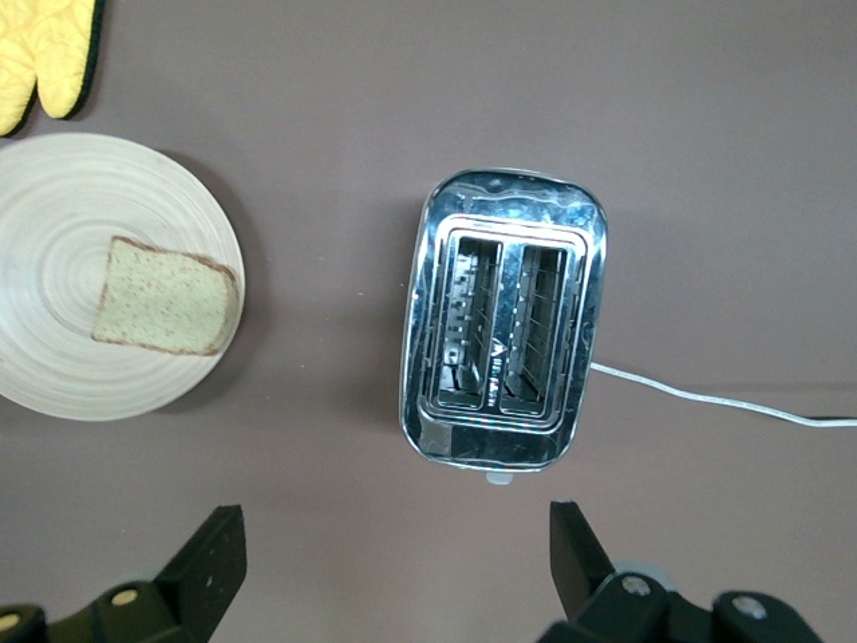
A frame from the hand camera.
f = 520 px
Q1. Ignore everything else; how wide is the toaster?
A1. 155 millimeters.

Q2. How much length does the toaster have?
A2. 246 millimeters.

